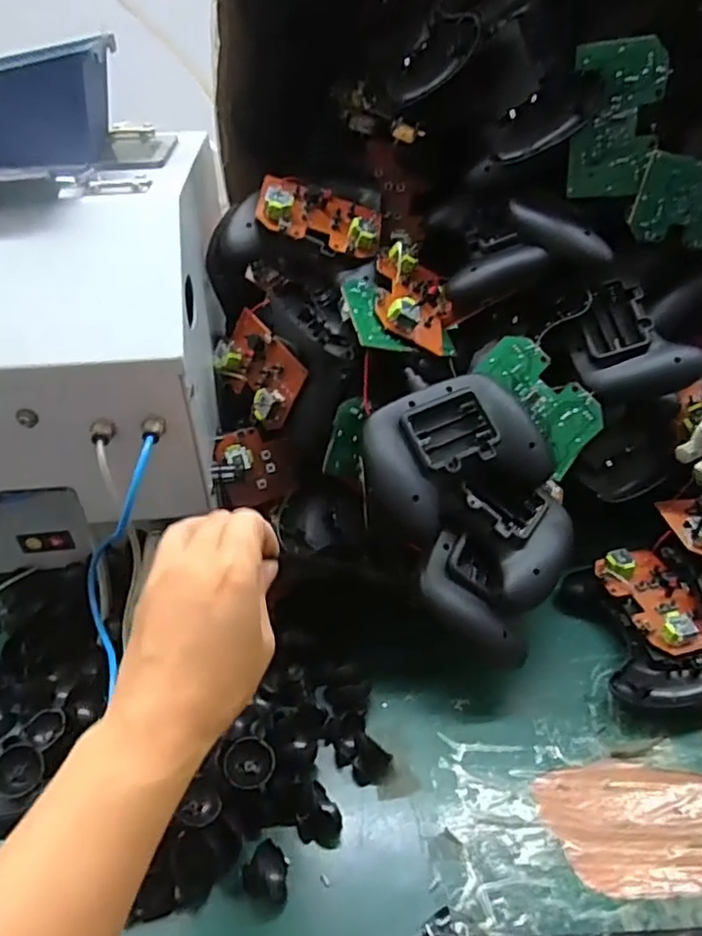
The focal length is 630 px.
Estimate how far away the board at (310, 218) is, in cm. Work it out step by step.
Endpoints: (258, 197), (380, 237)
Actual span ≈ 9.3 cm
Apparent span = √((380 - 258)² + (237 - 197)²) = 128 px
Depth = focal length · actual span / apparent span = 630 · 9.3 / 128 = 45.8 cm
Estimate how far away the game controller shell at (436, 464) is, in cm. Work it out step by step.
Endpoints: (371, 510), (534, 424)
Actual span ≈ 12.3 cm
Apparent span = √((534 - 371)² + (510 - 424)²) = 184 px
Depth = focal length · actual span / apparent span = 630 · 12.3 / 184 = 42.1 cm
